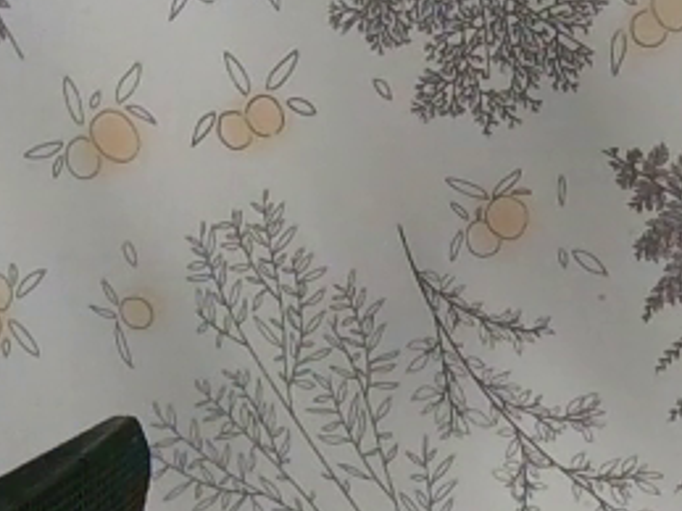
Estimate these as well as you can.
[request] From the viewpoint of this shot, is pixel (491, 204) under 11 cm away?
[A] No
[B] Yes
[reply] A
[request] In this picture, how far from the camera is pixel (167, 304)?
[A] 52.6 cm
[B] 25.8 cm
[reply] B
[request] Checking: how far is pixel (588, 320) from my camera right now?
[A] 23.9 cm
[B] 5.2 cm
[C] 11.2 cm
[D] 2.4 cm
[reply] A
[request] Distance, pixel (167, 304) to pixel (538, 362)?
[A] 4.5 cm
[B] 18.4 cm
[C] 9.1 cm
[D] 37.1 cm
[reply] C
[request] Work out how far pixel (312, 459) is from pixel (491, 204).
[A] 7.8 cm
[B] 3.6 cm
[reply] A
